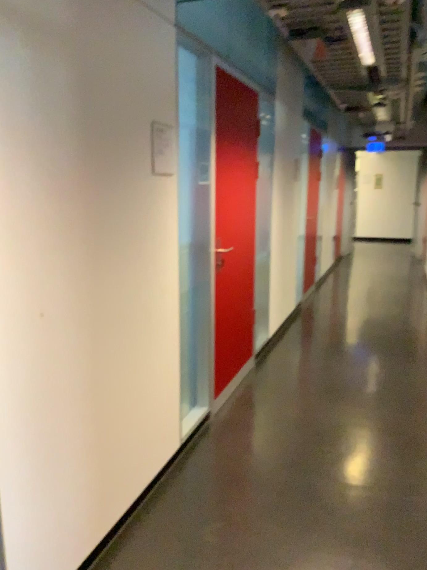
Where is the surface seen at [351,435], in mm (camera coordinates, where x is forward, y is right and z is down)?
(2925, 806, 876)

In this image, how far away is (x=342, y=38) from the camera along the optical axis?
9.53 ft

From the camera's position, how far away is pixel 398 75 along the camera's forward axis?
13.8 ft

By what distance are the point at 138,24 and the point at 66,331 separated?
1.30 meters

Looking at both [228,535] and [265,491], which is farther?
[265,491]

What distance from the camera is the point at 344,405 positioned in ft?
11.0

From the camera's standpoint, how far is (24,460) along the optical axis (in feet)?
4.94

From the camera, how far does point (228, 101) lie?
10.3 feet

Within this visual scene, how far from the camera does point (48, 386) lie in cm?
160

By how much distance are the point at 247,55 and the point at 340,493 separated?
131 inches

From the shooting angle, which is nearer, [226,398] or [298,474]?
[298,474]

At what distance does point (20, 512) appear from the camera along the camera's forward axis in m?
1.48

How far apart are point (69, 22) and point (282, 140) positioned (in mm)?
2437

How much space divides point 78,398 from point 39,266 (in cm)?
54

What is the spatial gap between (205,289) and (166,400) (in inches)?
33.6

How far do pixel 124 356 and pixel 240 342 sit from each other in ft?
4.72

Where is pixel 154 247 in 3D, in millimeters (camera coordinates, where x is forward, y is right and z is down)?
(2210, -260, -166)

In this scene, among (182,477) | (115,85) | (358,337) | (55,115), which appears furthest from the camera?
(358,337)

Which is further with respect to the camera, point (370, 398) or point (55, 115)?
point (370, 398)

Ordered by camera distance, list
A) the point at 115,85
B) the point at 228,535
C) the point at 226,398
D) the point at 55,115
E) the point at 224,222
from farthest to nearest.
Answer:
the point at 226,398
the point at 224,222
the point at 228,535
the point at 115,85
the point at 55,115

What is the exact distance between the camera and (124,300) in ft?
6.44

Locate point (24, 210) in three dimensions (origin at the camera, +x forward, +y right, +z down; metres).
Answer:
(1.41, -0.53, -0.21)

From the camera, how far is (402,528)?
2160mm
